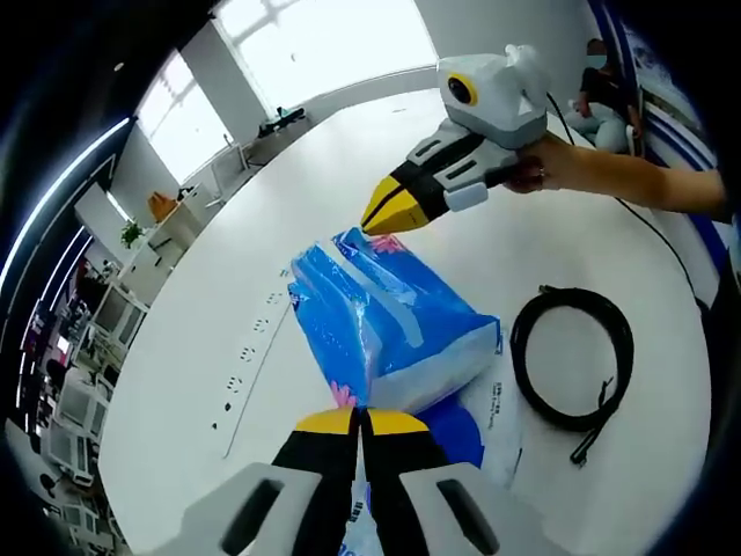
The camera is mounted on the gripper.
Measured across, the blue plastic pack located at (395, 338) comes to 8.6 cm.
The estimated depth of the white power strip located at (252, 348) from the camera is 28.2 cm.
